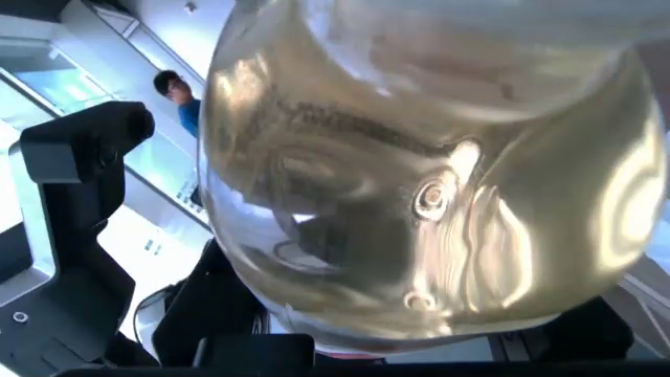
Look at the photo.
The camera depth at point (52, 293) is 22.8 cm.
Straight-line distance, point (105, 282) to point (46, 248): 5.2 cm.
The distance from the camera to point (105, 282) comes out to 25.3 cm.
The camera is separated from point (61, 309) by 23.3 cm.
The distance from the camera to point (54, 305) is 23.1 cm.
